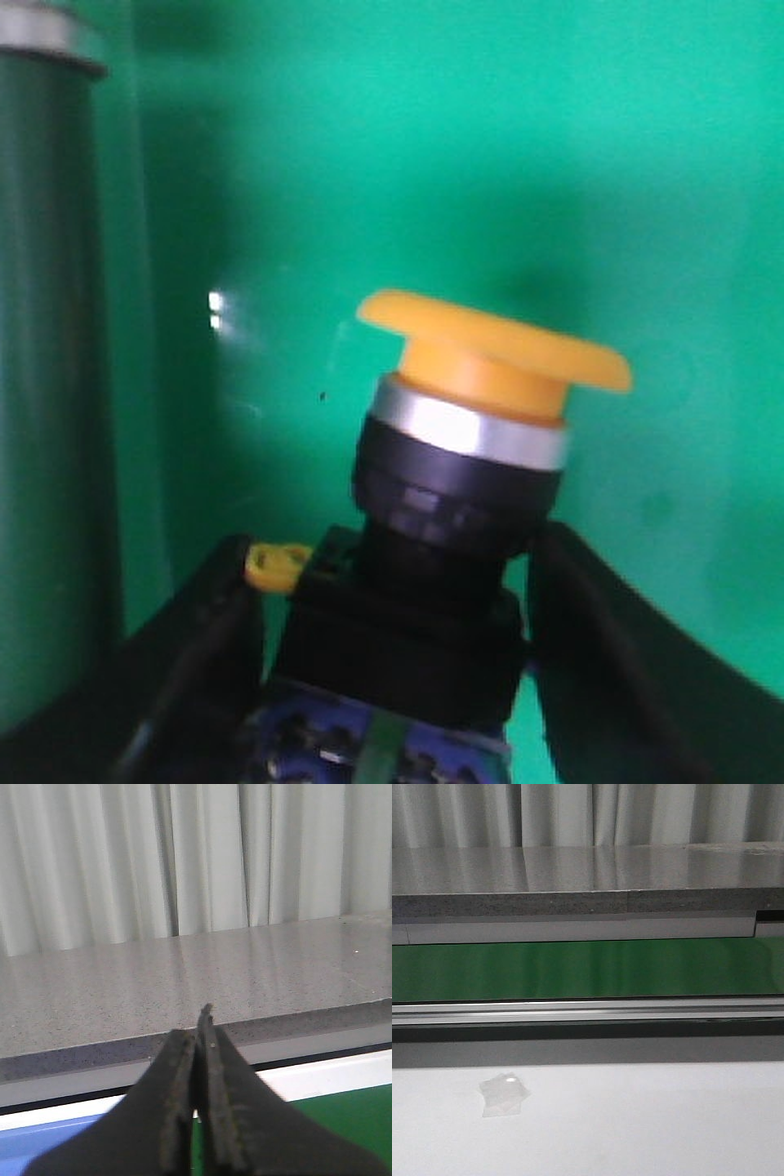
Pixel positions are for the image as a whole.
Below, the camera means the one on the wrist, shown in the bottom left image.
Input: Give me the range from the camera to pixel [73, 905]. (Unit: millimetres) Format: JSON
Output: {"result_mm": 1150}
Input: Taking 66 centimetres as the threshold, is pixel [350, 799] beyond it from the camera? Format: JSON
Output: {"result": true}
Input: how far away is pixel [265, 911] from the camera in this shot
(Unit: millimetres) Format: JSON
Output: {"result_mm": 1243}
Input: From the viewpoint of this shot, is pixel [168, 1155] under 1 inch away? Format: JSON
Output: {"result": false}
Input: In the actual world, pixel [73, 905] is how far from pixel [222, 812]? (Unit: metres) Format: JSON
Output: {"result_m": 0.500}
